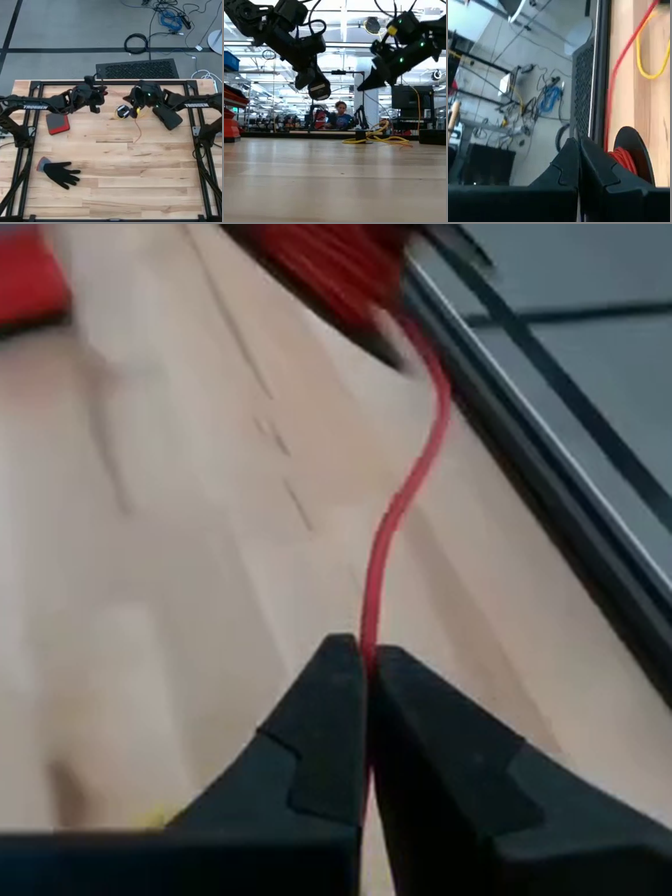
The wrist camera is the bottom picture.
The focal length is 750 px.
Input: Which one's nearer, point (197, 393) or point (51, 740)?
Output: Point (51, 740)
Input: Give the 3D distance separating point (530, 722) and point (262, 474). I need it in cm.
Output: ~15.6 centimetres
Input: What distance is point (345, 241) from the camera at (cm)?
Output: ~16.4 centimetres
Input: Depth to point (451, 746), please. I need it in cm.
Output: ~7.4 centimetres
